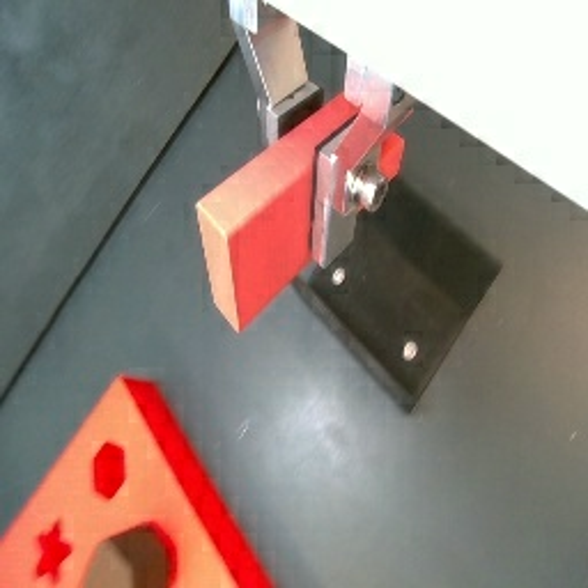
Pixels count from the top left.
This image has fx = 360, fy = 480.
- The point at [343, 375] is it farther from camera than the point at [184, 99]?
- no
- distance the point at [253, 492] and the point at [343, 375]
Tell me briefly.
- Around 0.109m, point to point.
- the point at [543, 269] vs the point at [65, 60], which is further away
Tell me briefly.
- The point at [65, 60], by depth.
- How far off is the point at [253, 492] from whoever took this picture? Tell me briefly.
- Somewhere near 0.312m.
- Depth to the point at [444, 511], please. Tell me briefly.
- Approximately 0.270m.
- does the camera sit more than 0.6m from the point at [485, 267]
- no
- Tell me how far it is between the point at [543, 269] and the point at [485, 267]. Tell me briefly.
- Looks like 0.060m.
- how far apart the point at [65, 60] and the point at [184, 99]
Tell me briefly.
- ~0.115m
